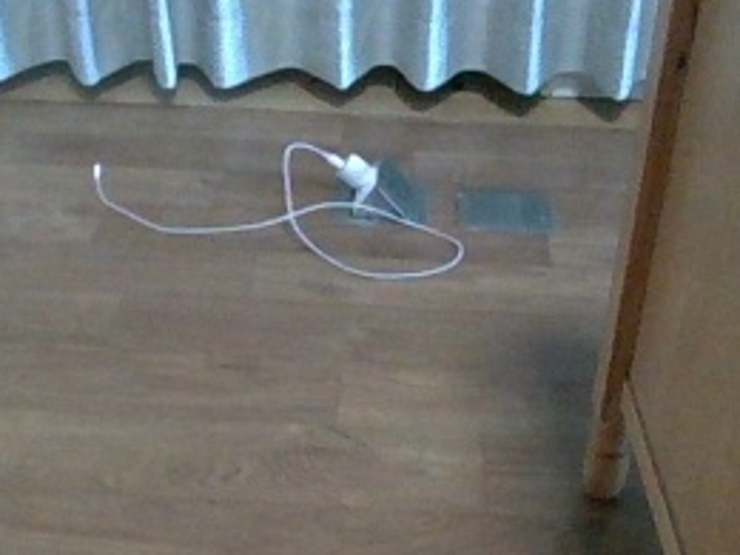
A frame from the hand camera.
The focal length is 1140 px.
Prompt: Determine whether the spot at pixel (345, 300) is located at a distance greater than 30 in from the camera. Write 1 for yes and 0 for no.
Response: 1

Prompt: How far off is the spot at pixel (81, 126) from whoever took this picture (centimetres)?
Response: ~164.9 cm

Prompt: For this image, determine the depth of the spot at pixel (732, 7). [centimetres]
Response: ~62.5 cm

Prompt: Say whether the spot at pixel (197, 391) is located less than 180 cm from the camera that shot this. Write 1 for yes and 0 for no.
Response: 1

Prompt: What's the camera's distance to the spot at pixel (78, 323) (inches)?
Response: ~46.2 in

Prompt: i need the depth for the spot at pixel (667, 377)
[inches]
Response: ~29.2 in

